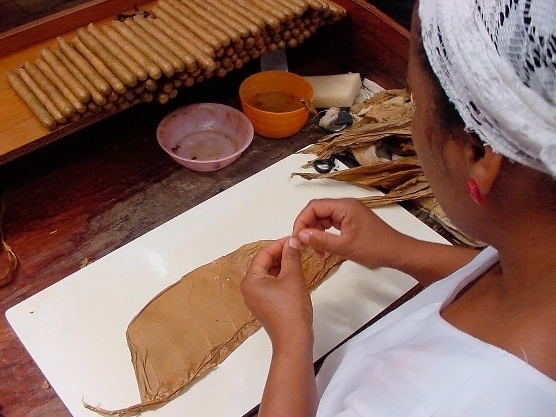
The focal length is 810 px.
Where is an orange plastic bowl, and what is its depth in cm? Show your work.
Pixel: (276, 102)
Endpoints: (239, 88), (308, 115)
Apparent size = sqrt((308 - 239)^2 + (115 - 88)^2) = 74 px
Actual size ≈ 12.5 cm
Distance from the camera = focal length * actual size / apparent size = 810 * 12.5 / 74 = 136.8 cm
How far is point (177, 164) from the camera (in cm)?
129.0
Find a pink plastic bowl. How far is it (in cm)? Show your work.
Pixel: (205, 135)
Endpoints: (157, 137), (252, 134)
Apparent size = sqrt((252 - 157)^2 + (137 - 134)^2) = 95 px
Actual size ≈ 15.6 cm
Distance from the camera = focal length * actual size / apparent size = 810 * 15.6 / 95 = 133.0 cm
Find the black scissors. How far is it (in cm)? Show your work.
Pixel: (332, 162)
Endpoints: (313, 167), (354, 156)
Apparent size = sqrt((354 - 313)^2 + (167 - 156)^2) = 42 px
Actual size ≈ 6.8 cm
Distance from the camera = focal length * actual size / apparent size = 810 * 6.8 / 42 = 131.1 cm
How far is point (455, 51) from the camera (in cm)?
76.0
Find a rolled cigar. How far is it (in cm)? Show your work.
Pixel: (186, 44)
Endpoints: (153, 19), (213, 67)
Apparent size = sqrt((213 - 153)^2 + (67 - 19)^2) = 77 px
Actual size ≈ 11.7 cm
Distance from the camera = focal length * actual size / apparent size = 810 * 11.7 / 77 = 123.1 cm
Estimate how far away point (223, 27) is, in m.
1.263
